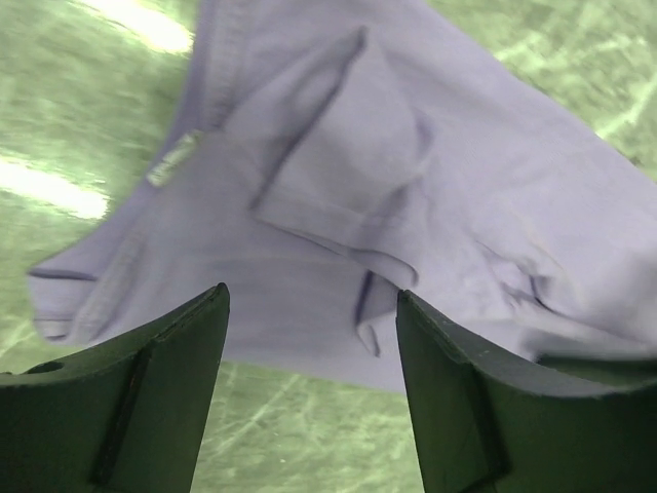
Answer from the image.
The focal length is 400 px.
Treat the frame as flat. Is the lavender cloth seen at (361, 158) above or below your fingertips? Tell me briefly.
The lavender cloth seen at (361, 158) appears above the fingertips in the frame.
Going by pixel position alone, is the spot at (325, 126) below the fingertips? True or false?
False.
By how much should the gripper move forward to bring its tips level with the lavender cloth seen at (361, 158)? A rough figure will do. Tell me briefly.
The lavender cloth seen at (361, 158): 9 cm.
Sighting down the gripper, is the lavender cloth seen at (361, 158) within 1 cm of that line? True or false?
False
